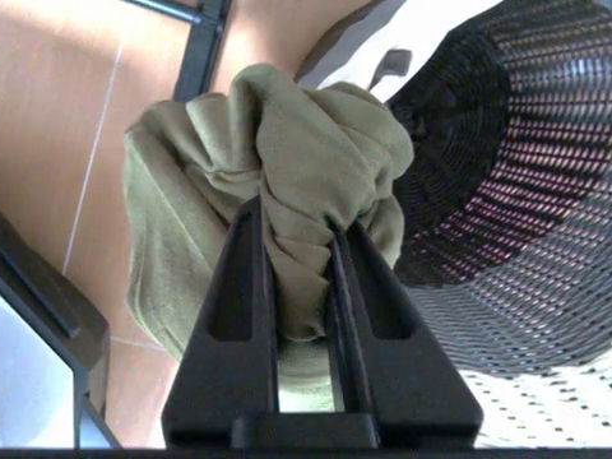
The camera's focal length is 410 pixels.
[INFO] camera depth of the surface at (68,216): 20 inches
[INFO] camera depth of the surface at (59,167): 19 inches
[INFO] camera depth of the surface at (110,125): 19 inches
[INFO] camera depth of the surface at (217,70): 20 inches
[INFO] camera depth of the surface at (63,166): 19 inches
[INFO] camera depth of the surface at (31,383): 12 inches
